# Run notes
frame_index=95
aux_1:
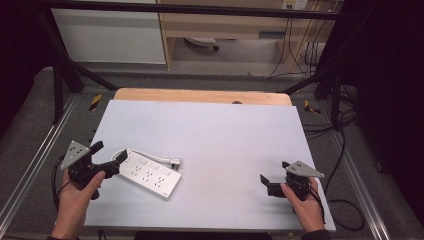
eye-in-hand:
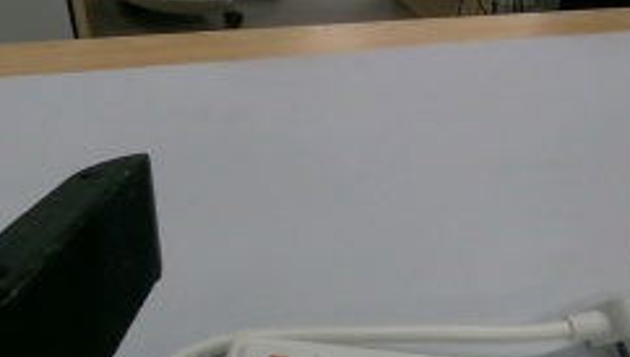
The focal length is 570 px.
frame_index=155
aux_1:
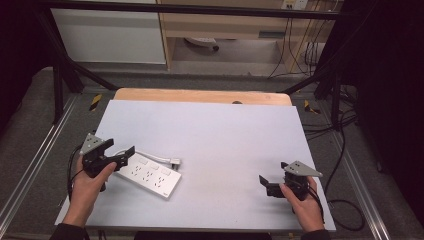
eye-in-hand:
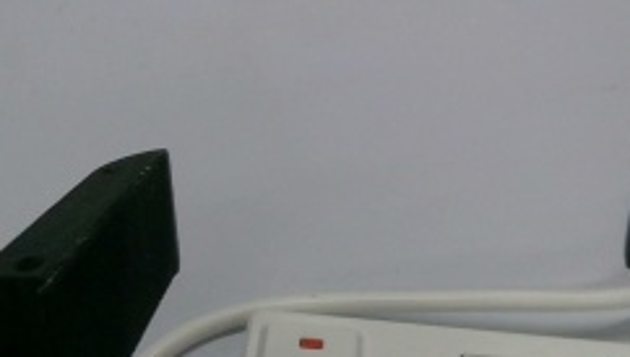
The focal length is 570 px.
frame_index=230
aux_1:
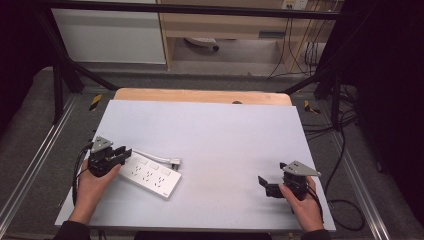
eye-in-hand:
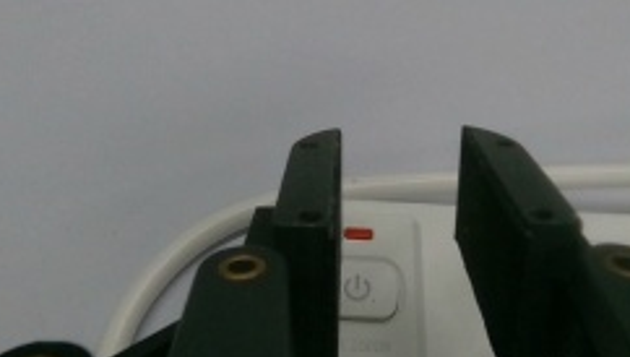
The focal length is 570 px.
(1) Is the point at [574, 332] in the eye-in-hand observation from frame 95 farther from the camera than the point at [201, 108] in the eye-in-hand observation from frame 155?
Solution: Nope.
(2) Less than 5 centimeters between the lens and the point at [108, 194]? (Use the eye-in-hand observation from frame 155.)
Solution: Nope.
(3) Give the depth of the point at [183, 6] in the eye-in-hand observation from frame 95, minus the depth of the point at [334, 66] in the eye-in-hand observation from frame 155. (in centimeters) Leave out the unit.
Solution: 151.2
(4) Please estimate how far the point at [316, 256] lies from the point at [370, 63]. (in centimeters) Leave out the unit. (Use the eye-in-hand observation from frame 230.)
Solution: 13.9
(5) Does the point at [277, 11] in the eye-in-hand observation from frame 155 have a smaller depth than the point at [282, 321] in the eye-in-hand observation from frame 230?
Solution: Nope.
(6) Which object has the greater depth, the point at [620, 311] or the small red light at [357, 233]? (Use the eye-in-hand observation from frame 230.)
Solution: small red light at [357, 233]
